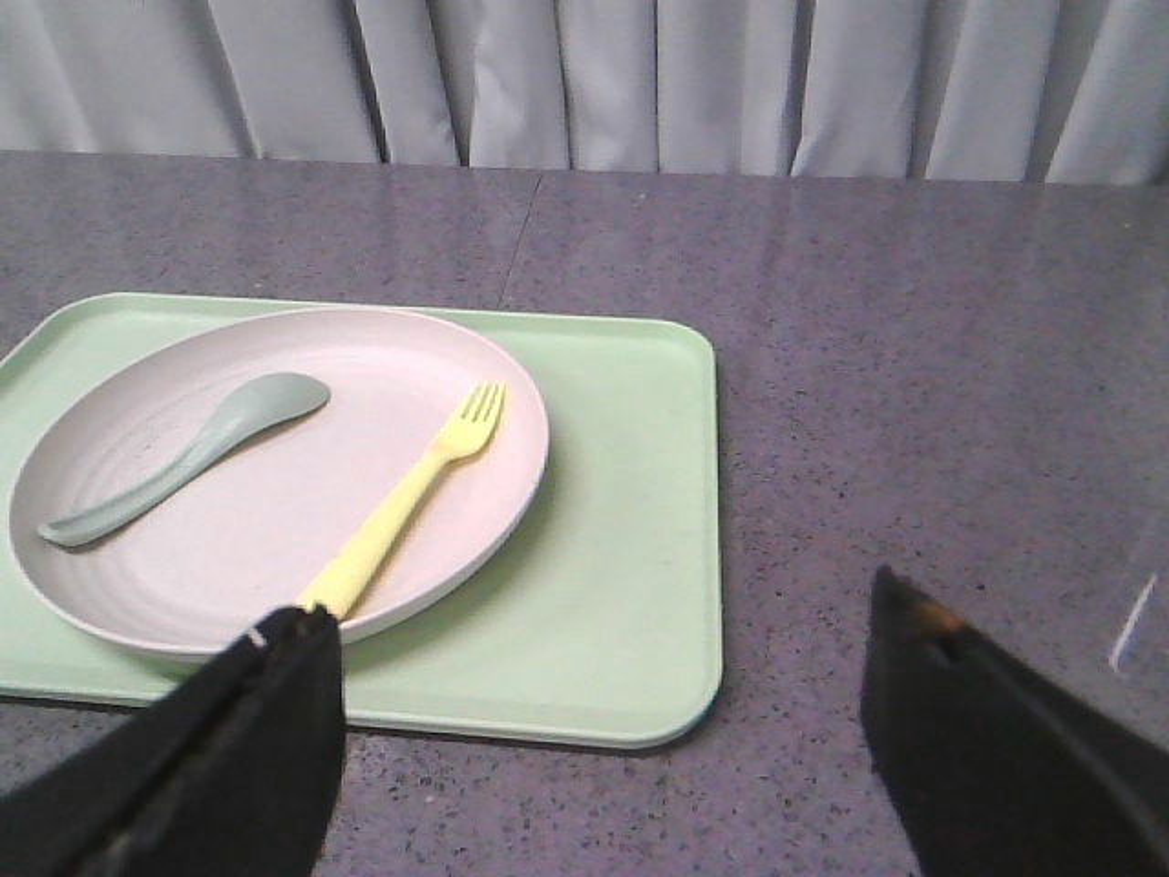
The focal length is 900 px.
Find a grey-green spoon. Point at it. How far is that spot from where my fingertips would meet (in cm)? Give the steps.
Where the fingertips would meet: pixel (601, 664), depth ≈ 11.7 cm
Grey-green spoon: pixel (269, 401), depth ≈ 44.2 cm
Forward = object depth - fingertip depth = 44.2 - 11.7 = 32.5 cm
Right of the fingertips ≈ -15.4 cm
Down from the fingertips ≈ -4.0 cm
Distance = √(forward² + right² + down²) = √(32.5² + (-15.4)² + (-4.0)²) = 36.2 cm
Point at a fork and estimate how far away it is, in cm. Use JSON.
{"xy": [468, 428], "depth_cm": 43.7}
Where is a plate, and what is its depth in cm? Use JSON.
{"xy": [232, 547], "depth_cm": 38.6}
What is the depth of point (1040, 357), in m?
0.50
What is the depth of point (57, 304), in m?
0.56
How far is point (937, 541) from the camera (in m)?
0.39
